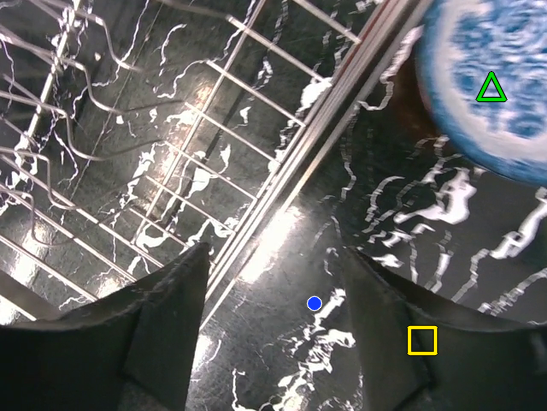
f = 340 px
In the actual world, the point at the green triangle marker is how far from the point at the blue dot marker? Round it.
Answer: ~19 cm.
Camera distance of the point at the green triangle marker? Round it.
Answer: ~17 cm.
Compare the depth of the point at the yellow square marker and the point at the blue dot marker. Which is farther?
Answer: The point at the blue dot marker.
